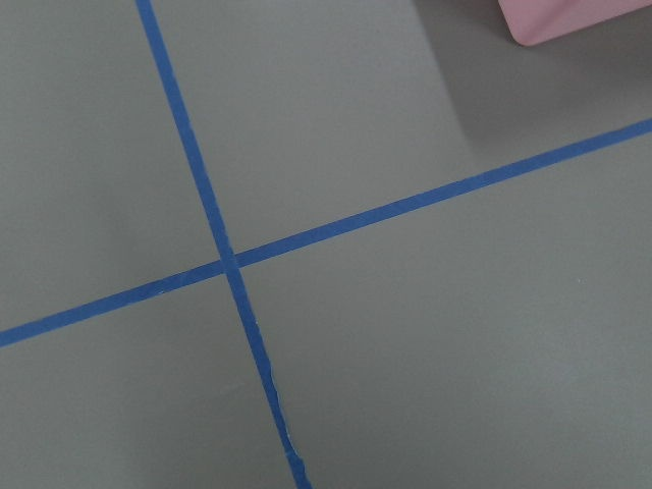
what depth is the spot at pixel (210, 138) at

about 336 mm

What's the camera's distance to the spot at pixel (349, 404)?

about 335 mm

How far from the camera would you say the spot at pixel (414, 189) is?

about 345 mm

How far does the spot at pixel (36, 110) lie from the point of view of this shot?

about 328 mm

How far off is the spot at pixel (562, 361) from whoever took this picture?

about 347 mm

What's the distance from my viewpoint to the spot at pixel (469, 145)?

about 349 mm

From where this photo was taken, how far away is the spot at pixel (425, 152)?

about 346 mm

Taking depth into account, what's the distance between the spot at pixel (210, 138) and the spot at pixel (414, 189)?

about 151 mm

